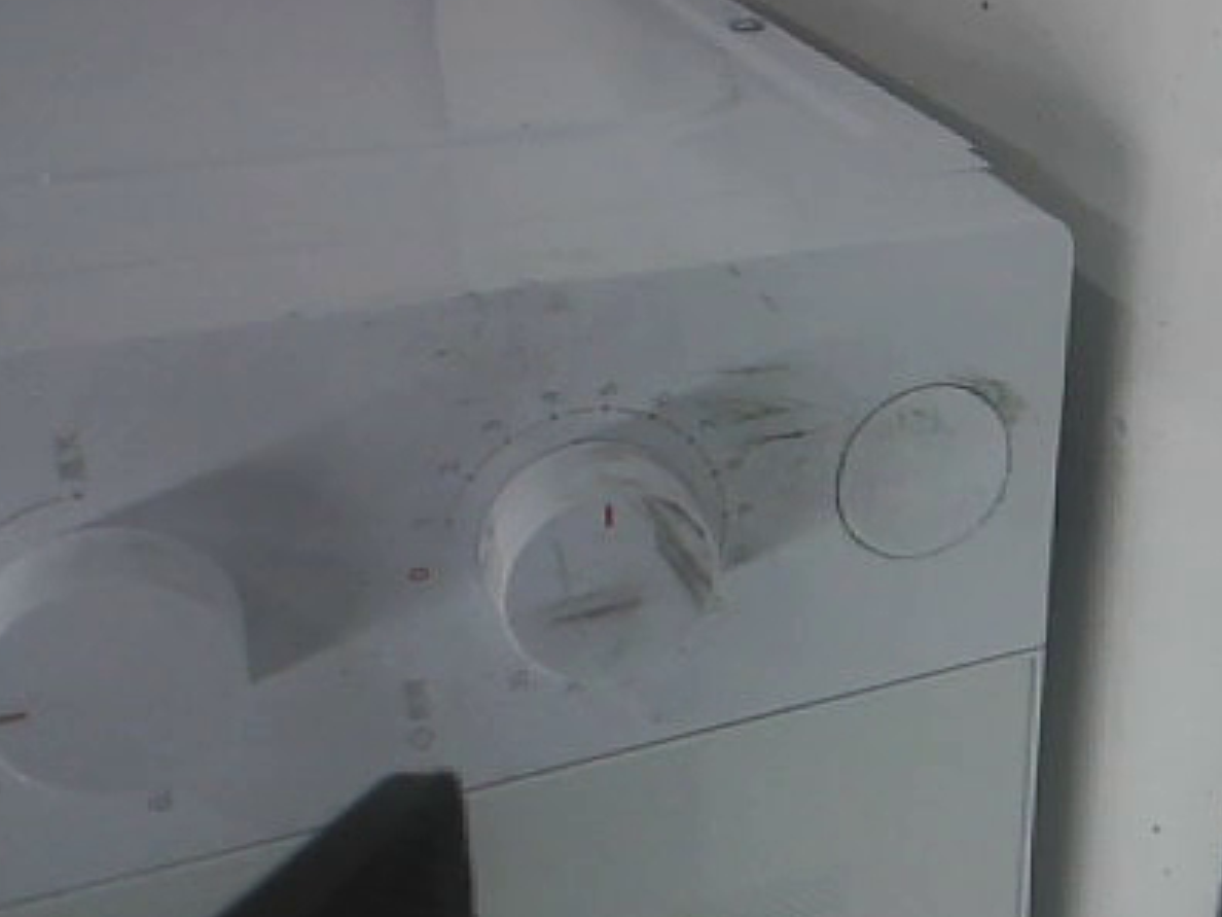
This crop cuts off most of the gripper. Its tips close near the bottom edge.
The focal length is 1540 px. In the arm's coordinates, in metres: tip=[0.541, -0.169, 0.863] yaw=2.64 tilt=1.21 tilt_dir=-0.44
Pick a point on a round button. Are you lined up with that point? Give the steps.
Round button: pixel (924, 470)
Where the gripper would land if lowered vertically: right of the image
Gap right in the image ≈ -0.145 m
Gap up in the image ≈ -0.036 m
Image right, in the arm's axes = (cos(yaw), sin(yaw)) = (cos(2.64), sin(2.64)) = (-0.877, 0.481)
Image up, in the arm's axes = (-sin(yaw), cos(yaw)) = (-0.481, -0.877)
Move = gap right · image right + gap up · image up = -0.145 · (-0.877, 0.481) + (-0.036) · (-0.481, -0.877) = (0.144, -0.038) m
New position = tip + move = (0.541, -0.169) + (0.144, -0.038) = (0.685, -0.207) m
Length of the move = √(0.144² + (-0.038)²) = 0.149 m
Lined up (within 0.02 m)? 0.149 ≥ 0.02, so no
